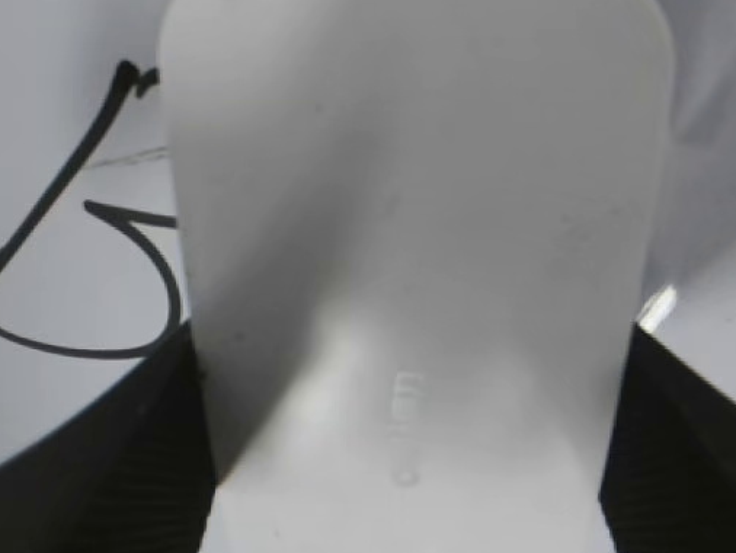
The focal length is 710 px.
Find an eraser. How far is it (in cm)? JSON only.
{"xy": [416, 223], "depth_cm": 9.8}
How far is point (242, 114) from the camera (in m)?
0.09
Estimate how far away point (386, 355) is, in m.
0.10
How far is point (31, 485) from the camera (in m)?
0.07
